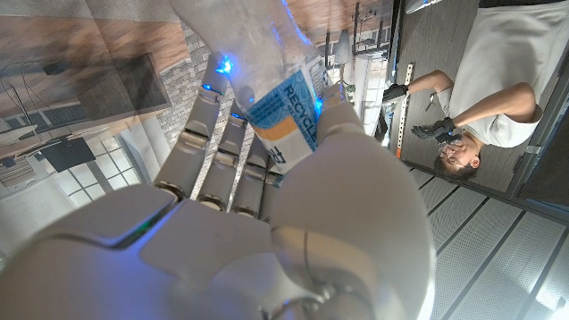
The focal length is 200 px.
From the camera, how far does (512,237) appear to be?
53.06 inches

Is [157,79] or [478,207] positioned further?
[478,207]

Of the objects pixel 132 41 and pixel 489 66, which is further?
pixel 489 66

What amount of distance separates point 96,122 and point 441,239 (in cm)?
189.9

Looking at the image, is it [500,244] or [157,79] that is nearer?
[157,79]

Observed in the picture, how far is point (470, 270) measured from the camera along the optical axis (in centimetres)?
122.5

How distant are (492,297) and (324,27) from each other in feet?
5.13

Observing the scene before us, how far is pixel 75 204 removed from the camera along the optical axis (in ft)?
1.58

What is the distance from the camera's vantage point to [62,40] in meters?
0.39

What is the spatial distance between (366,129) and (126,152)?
1049 mm

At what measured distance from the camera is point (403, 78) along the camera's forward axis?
75.76 inches

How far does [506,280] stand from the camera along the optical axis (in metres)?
1.16

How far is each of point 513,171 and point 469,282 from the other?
92.7 centimetres

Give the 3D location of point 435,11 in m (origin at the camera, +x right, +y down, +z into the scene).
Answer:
(1.148, -1.047, 1.561)

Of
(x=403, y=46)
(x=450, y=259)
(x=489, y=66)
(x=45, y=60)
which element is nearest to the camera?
(x=45, y=60)

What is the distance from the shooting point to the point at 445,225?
1.48m

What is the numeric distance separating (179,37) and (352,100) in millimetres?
744

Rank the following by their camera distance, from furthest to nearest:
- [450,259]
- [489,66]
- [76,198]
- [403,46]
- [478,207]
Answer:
[403,46]
[478,207]
[450,259]
[489,66]
[76,198]

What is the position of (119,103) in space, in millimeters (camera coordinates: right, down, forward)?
(-398, -126, 469)

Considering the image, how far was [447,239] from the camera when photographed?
4.566 ft

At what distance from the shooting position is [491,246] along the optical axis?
1.32 m

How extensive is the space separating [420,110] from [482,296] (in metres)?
1.39

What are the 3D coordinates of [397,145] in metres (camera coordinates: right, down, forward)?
(1.262, -0.150, 2.243)
